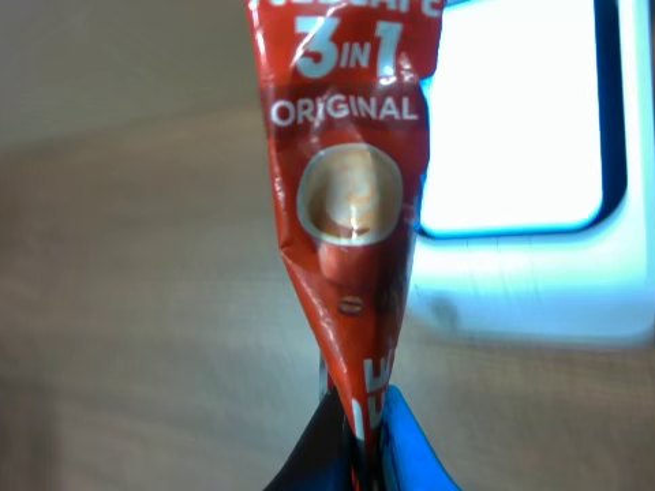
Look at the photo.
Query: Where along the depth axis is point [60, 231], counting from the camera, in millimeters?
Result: 449 millimeters from the camera.
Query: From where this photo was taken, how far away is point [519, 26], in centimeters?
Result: Looks like 13.7 centimeters.
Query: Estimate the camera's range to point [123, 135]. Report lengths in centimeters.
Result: Its depth is about 44.2 centimeters.
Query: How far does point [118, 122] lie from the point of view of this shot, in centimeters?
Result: 44.1 centimeters, roughly.
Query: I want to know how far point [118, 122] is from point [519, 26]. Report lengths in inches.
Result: Somewhere around 15.9 inches.
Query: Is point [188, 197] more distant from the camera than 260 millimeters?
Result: Yes.
